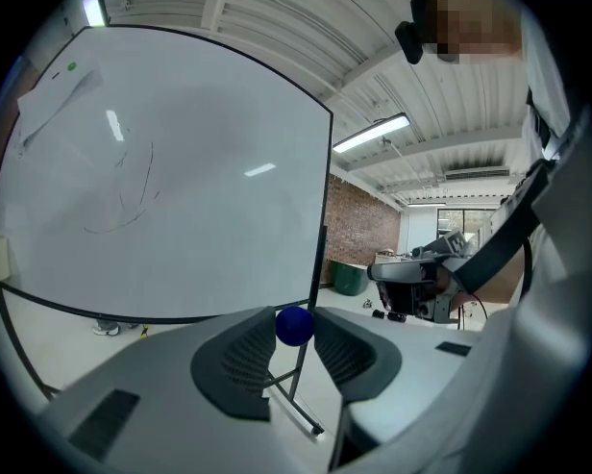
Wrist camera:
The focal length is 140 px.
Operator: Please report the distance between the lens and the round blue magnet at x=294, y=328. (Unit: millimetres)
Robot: 102 millimetres
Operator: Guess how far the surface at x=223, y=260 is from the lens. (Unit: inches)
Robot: 14.6 inches
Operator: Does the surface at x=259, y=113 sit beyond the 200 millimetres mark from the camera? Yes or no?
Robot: Yes
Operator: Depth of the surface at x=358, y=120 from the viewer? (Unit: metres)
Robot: 1.863 metres
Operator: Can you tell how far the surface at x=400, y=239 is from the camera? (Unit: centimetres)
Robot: 532.0 centimetres
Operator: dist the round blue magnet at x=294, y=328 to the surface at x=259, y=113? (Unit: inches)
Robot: 22.1 inches
